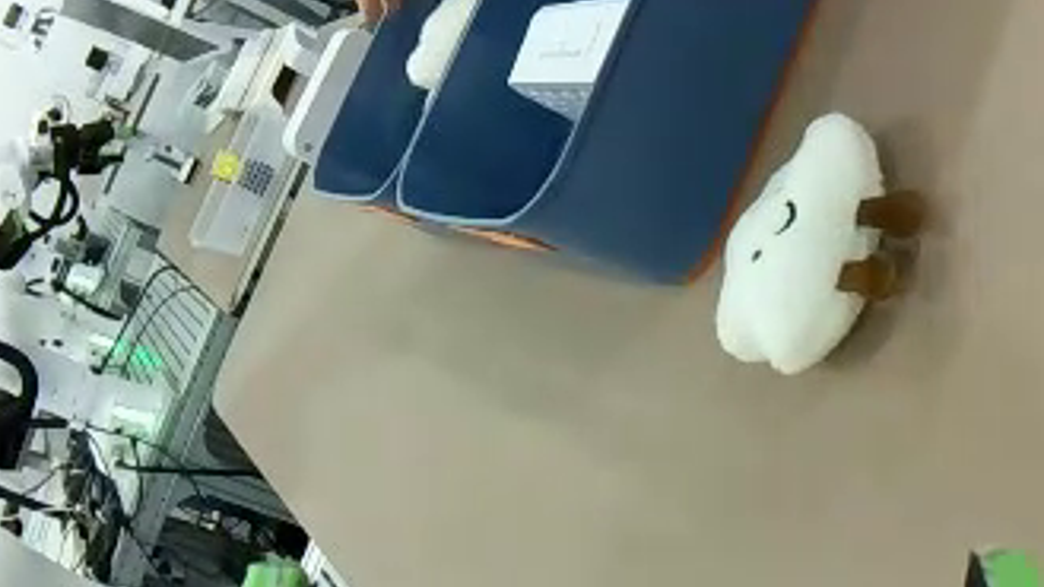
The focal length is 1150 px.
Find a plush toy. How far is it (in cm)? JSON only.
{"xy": [807, 261], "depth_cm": 41.6}
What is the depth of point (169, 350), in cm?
224.1
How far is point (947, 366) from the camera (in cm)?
39.7
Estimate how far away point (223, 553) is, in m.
2.132
